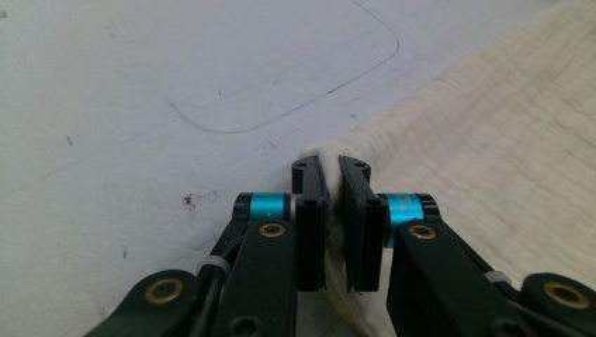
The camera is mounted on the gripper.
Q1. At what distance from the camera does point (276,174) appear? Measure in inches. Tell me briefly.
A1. I'd say 5.1 inches.

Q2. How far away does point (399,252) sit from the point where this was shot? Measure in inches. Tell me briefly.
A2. I'd estimate 2.7 inches.

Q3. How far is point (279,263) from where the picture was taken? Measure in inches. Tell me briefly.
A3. 2.3 inches, roughly.

